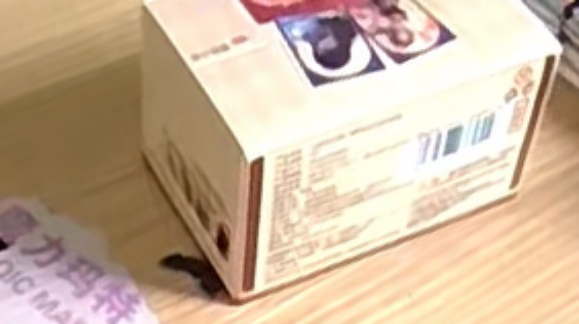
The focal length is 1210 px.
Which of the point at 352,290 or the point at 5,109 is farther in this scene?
the point at 5,109

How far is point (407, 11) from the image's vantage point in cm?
34.3

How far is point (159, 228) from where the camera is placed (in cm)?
37.1

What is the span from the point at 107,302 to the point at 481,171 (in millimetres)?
117

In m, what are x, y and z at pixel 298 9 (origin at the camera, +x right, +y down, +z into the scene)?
(0.003, -0.043, 0.341)

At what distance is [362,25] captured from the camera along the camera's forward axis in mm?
337

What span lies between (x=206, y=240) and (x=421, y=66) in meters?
0.08

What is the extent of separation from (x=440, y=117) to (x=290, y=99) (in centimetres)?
4.4

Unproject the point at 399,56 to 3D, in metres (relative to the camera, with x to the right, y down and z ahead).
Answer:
(0.030, -0.029, 0.332)

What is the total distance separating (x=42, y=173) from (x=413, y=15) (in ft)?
0.42

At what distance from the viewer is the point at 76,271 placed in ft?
1.16

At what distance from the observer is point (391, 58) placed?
330 millimetres

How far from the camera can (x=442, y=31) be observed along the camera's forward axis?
1.111 ft

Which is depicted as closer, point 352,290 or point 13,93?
point 352,290

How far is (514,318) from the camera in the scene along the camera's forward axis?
35.7cm

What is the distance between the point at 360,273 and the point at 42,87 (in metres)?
0.13

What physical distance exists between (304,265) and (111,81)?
0.353 ft

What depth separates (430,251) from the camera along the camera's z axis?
1.215 ft

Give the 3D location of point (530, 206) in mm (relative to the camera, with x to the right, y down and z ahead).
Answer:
(77, 14, 386)

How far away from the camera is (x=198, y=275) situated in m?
0.36
